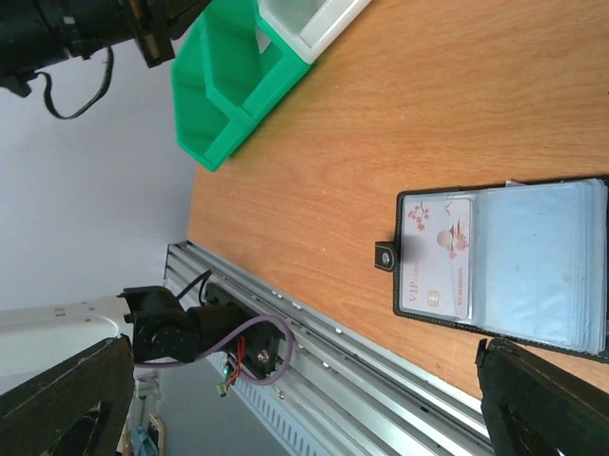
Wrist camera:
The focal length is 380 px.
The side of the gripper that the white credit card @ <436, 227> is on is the right.
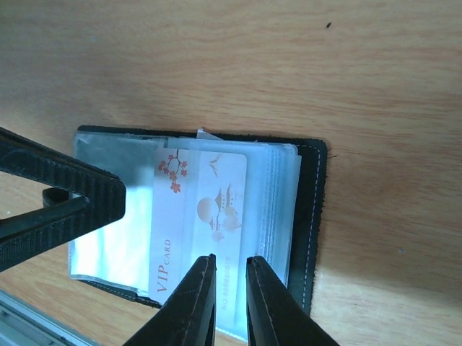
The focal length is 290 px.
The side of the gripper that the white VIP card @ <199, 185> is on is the left.
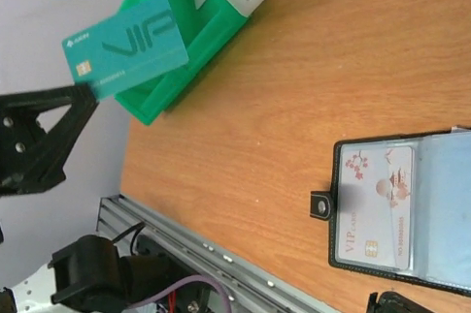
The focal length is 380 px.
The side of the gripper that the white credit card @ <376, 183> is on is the right.
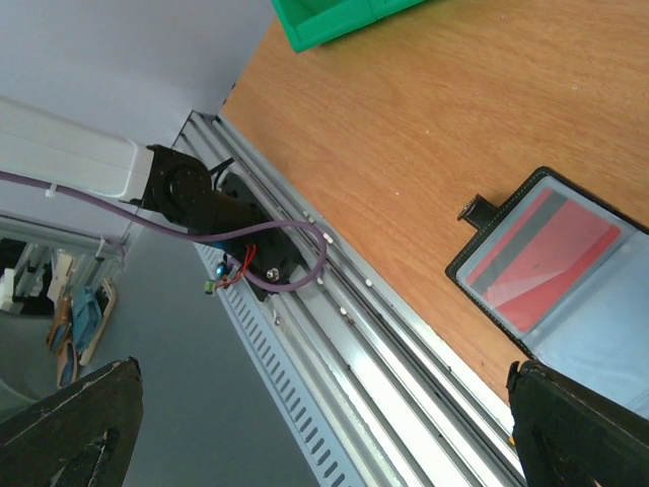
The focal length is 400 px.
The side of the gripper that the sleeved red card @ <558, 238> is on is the right.
